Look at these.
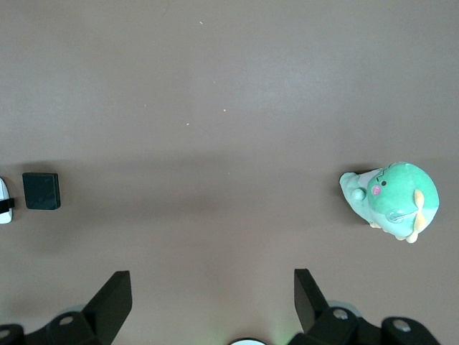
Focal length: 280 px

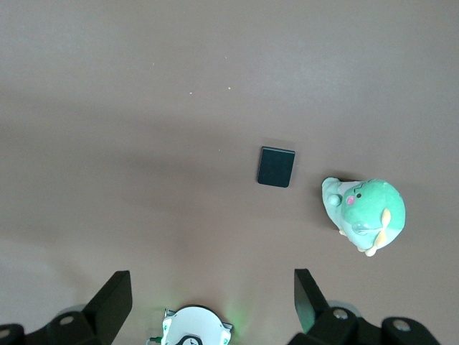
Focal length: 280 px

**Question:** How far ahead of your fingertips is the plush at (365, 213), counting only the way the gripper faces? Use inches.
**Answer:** 11.3 in

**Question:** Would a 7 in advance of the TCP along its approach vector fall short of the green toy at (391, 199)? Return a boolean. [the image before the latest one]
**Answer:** true

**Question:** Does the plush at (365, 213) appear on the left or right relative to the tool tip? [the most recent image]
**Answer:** right

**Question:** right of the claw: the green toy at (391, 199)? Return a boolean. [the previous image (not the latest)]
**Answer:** true

